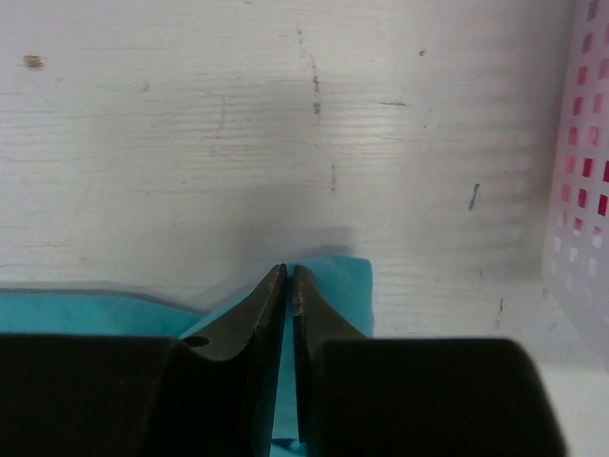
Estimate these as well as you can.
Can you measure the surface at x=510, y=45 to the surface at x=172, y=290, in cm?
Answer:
17.8 cm.
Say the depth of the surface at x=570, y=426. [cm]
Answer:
3.0 cm.
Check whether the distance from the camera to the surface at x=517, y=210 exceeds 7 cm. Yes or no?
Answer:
Yes.
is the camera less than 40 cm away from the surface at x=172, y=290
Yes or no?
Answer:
Yes.
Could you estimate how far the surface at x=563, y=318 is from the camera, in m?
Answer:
0.181 m.
